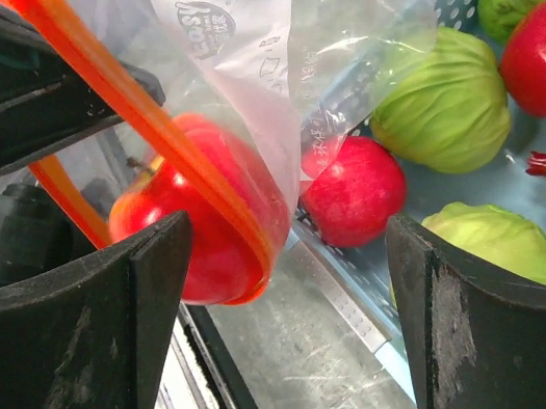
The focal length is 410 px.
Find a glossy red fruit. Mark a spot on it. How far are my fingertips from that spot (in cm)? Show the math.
Where the fingertips would meet: pixel (295, 216), depth ≈ 14.9 cm
Glossy red fruit: pixel (351, 201), depth ≈ 26.5 cm
Ahead = object depth − fingertip depth = 26.5 − 14.9 = 11.6 cm
Right of the fingertips ≈ 3.3 cm
Down from the fingertips ≈ 0.4 cm
Distance = √(ahead² + right² + down²) = √(11.6² + 3.3² + 0.4²) = 12.1 cm
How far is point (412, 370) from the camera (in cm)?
11.6
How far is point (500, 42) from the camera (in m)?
0.301
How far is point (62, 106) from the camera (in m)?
0.162
